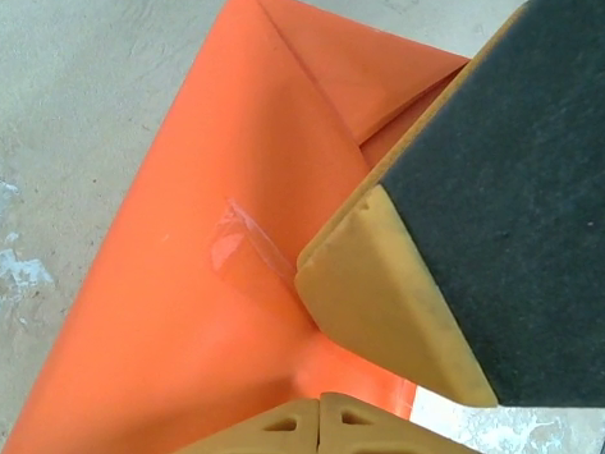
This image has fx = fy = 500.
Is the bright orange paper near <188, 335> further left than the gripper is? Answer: yes
